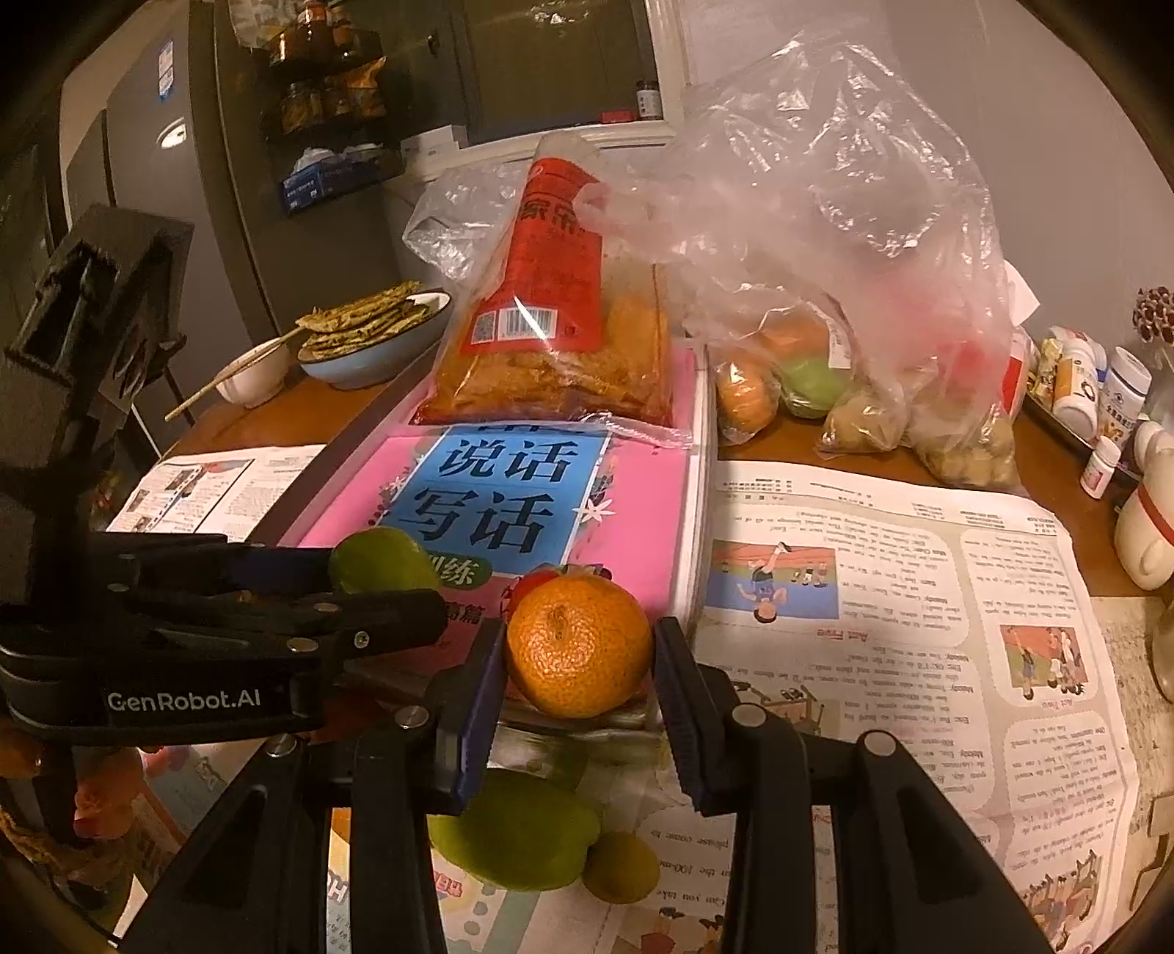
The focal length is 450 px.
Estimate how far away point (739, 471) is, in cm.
24.4
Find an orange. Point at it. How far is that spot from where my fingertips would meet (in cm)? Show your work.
Where the fingertips would meet: at (586, 637), depth ≈ 12.9 cm
Orange: at (580, 634), depth ≈ 10.4 cm
Forward = object depth − fingertip depth = 10.4 − 12.9 = -2.5 cm
Right of the fingertips ≈ -0.1 cm
Down from the fingertips ≈ -0.8 cm
Total distance = √(forward² + right² + down²) = √((-2.5)² + (-0.1)² + (-0.8)²) = 2.6 cm
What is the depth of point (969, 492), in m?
0.20
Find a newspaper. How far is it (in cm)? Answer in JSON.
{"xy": [226, 492], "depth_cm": 31.0}
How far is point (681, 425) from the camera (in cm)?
25.6
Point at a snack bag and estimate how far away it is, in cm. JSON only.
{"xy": [560, 332], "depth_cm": 25.2}
